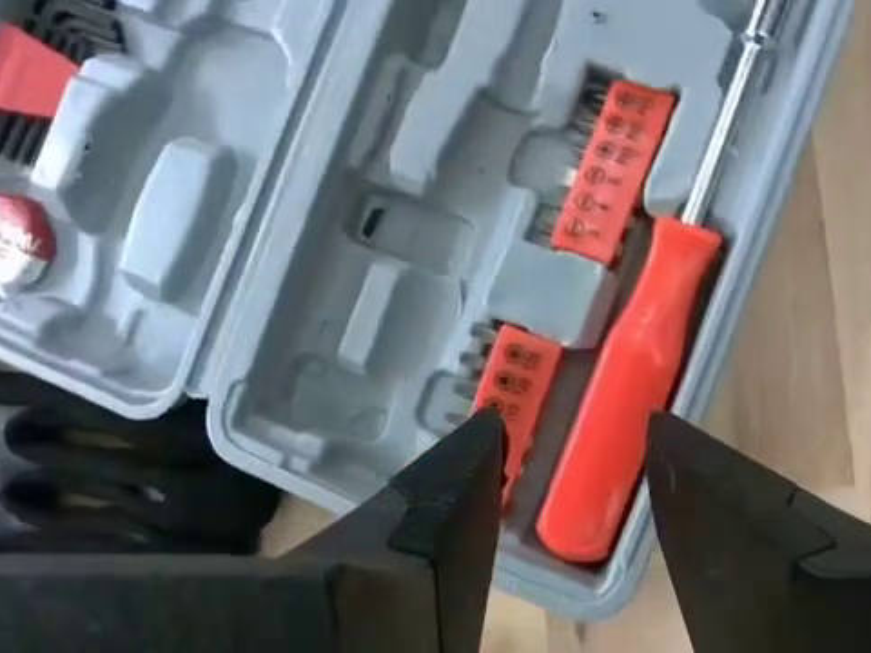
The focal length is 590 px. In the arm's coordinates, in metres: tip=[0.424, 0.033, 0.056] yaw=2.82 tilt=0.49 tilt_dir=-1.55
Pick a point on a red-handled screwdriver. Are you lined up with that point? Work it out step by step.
Red-handled screwdriver: at (616, 427)
Spot straight below the gripper: (593, 424)
Gap right in the image ≈ 0.005 m
Gap up in the image ≈ 0.000 m
Image right, in the arm's axes = (cos(yaw), sin(yaw)) = (cos(2.82), sin(2.82)) = (-0.949, 0.316)
Image up, in the arm's axes = (-sin(yaw), cos(yaw)) = (-0.316, -0.949)
Move = gap right * image right + gap up * image up = 0.005 * (-0.949, 0.316) + 0.000 * (-0.316, -0.949) = (-0.005, 0.002) m
Target = tip + move = (0.424, 0.033) + (-0.005, 0.002) = (0.419, 0.035) m
Distance to move = sqrt((-0.005)^2 + 0.002^2) = 0.005 m
Lined up (within 0.02 m)? 0.005 < 0.02, so yes
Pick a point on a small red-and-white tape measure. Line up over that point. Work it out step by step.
Small red-and-white tape measure: at (13, 240)
Spot straight below the gripper: (593, 424)
Gap right in the image ≈ -0.182 m
Gap up in the image ≈ 0.056 m
Image right, in the arm's axes = (cos(yaw), sin(yaw)) = (cos(2.82), sin(2.82)) = (-0.949, 0.316)
Image up, in the arm's axes = (-sin(yaw), cos(yaw)) = (-0.316, -0.949)
Move = gap right * image right + gap up * image up = -0.182 * (-0.949, 0.316) + 0.056 * (-0.316, -0.949) = (0.155, -0.111) m
Target = tip + move = (0.424, 0.033) + (0.155, -0.111) = (0.579, -0.078) m
Distance to move = sqrt(0.155^2 + (-0.111)^2) = 0.191 m
Lined up already (within 0.02 m)? 0.191 >= 0.02, so no
